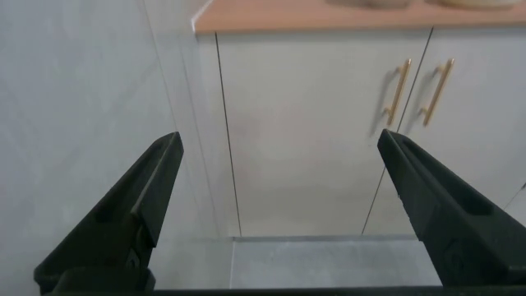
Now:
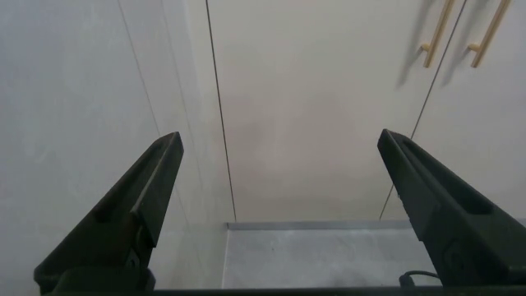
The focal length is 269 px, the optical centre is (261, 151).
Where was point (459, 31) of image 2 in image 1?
[413, 98]
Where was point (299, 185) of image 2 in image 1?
[293, 208]
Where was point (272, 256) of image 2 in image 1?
[271, 265]
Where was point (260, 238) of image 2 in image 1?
[262, 249]
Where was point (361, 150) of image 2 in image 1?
[342, 182]
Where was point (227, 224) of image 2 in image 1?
[233, 238]
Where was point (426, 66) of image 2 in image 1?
[388, 123]
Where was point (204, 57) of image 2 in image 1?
[217, 120]
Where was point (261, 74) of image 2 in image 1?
[261, 130]
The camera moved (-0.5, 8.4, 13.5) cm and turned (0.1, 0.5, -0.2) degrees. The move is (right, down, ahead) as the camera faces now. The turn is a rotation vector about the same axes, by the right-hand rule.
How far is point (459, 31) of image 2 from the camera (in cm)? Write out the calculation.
Same point in image 1: (413, 98)
Lens distortion: small
Corrected for the turn = (413, 98) rotated by (-0.1, -0.5, 0.2) degrees = (410, 99)
Shift in y = 99 - 31 = 68 px
Pixels from centre = 99 - 151 = -52 px
Depth = (focal length * move down - pixels from centre * move ahead) / shift = (269 * 8.4 - (-52) * 13.5) / 68 = (2259.6 - (-702)) / 68 = 2961.6 / 68 = 43.6 cm
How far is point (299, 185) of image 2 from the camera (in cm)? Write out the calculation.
Same point in image 1: (293, 208)
Lens distortion: small
Corrected for the turn = (293, 208) rotated by (-0.1, -0.5, 0.2) degrees = (290, 209)
Shift in y = 209 - 185 = 24 px
Pixels from centre = 209 - 151 = 58 px
Depth = (focal length * move down - pixels from centre * move ahead) / shift = (269 * 8.4 - 58 * 13.5) / 24 = (2259.6 - 783) / 24 = 1476.6 / 24 = 61.5 cm
